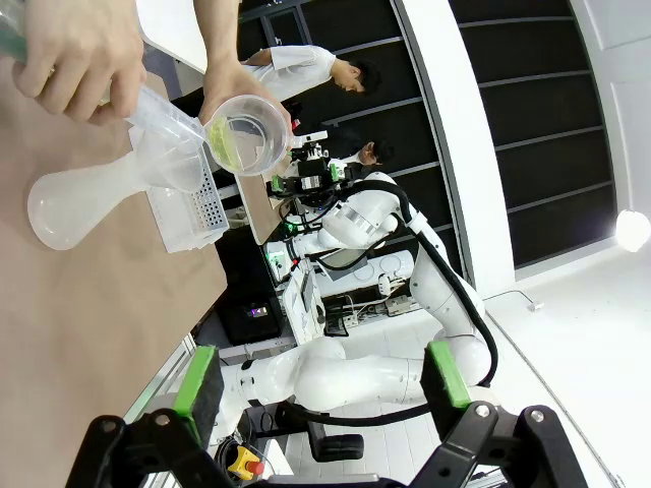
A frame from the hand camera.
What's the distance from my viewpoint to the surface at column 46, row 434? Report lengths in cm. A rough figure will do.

Approximately 28 centimetres

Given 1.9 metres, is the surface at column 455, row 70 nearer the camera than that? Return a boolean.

False

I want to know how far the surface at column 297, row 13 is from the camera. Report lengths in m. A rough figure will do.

Approximately 4.44 metres

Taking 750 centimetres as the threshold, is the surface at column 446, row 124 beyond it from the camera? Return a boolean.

False

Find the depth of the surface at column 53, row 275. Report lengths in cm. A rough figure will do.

Approximately 38 centimetres

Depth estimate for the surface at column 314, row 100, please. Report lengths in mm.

Approximately 4645 millimetres

